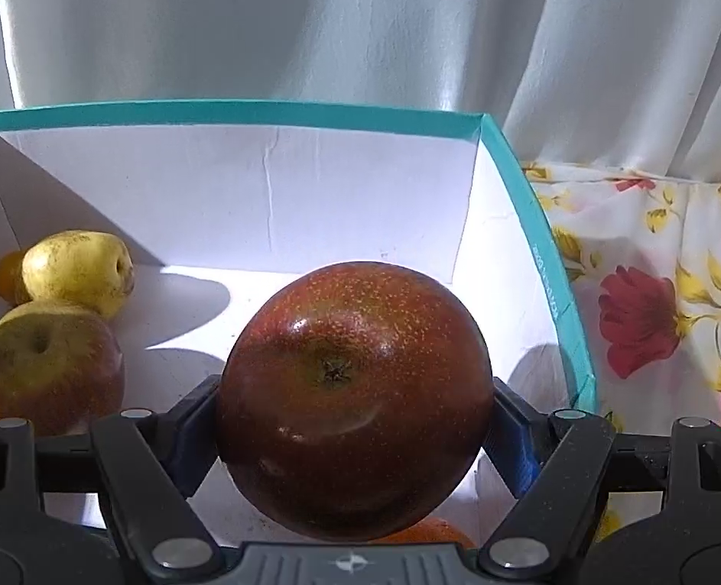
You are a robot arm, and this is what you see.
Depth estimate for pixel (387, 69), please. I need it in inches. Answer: 13.9 in.
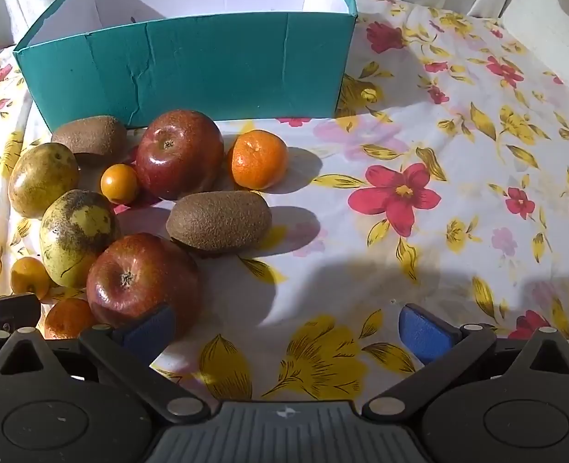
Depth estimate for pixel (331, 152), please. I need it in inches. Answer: 11.4 in.
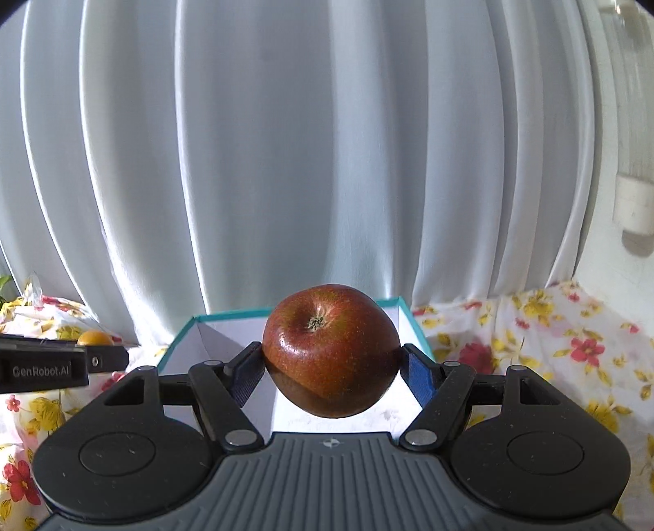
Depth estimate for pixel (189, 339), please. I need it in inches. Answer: 14.8 in.
